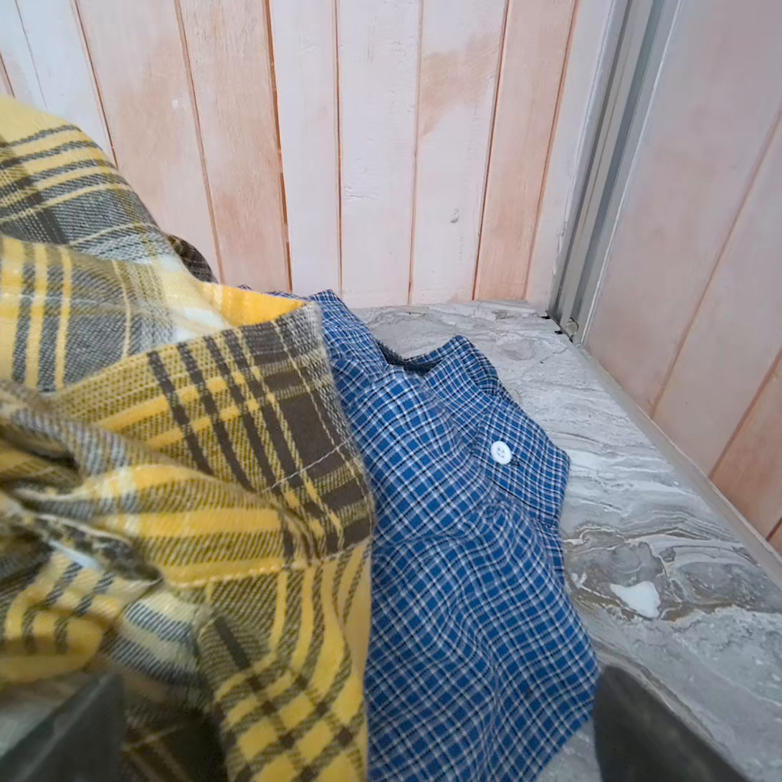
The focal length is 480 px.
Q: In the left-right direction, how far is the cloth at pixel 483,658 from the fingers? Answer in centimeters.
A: Right: 4.9 cm
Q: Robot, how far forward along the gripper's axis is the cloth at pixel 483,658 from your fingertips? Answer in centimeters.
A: 6.2 cm
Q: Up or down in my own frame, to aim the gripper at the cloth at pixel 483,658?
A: Down
